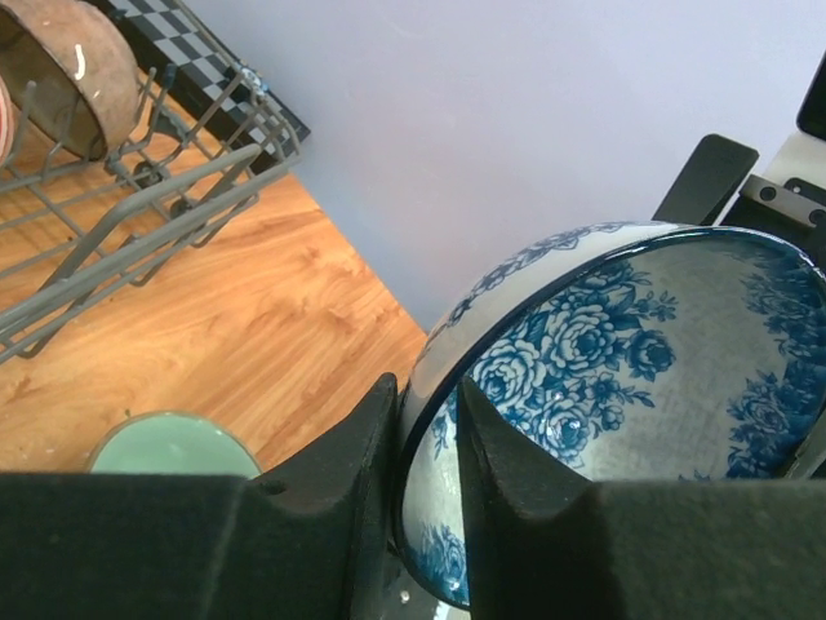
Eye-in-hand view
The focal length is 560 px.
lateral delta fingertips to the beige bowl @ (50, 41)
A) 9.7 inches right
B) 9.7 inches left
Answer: B)
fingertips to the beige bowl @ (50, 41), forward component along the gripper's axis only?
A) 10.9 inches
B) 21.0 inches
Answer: A)
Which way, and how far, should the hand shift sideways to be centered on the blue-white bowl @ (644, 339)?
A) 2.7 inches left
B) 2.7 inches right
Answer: B)
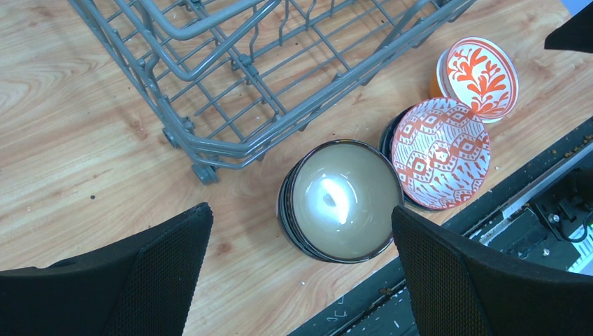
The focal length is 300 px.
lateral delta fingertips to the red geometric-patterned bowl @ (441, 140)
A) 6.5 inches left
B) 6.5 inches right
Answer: B)
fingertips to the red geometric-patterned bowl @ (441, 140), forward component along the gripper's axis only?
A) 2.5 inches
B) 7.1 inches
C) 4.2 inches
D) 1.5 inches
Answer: B)
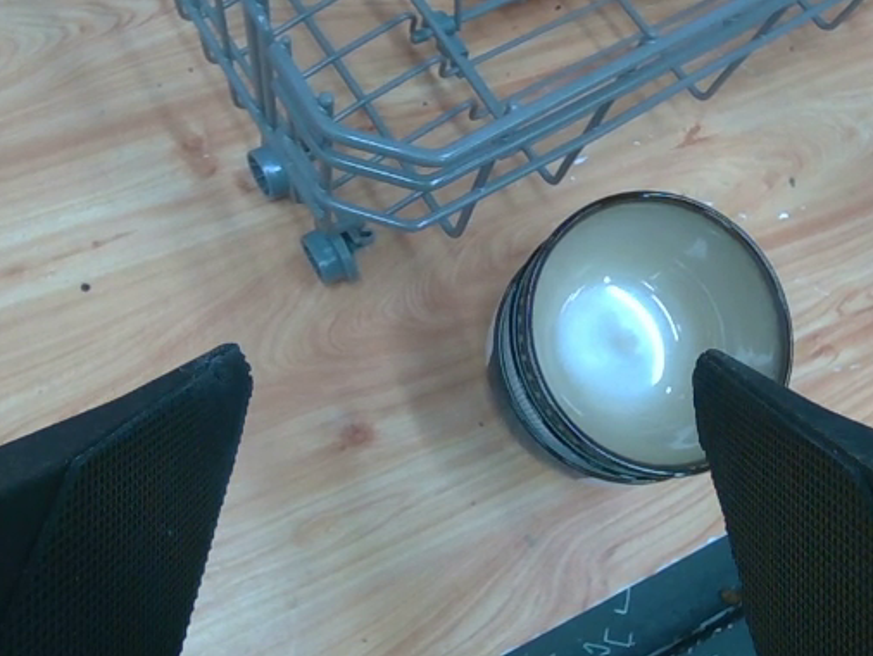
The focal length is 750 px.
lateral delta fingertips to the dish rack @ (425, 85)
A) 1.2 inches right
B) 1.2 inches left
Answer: B)
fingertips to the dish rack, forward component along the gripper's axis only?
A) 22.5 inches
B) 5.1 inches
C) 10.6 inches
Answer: C)
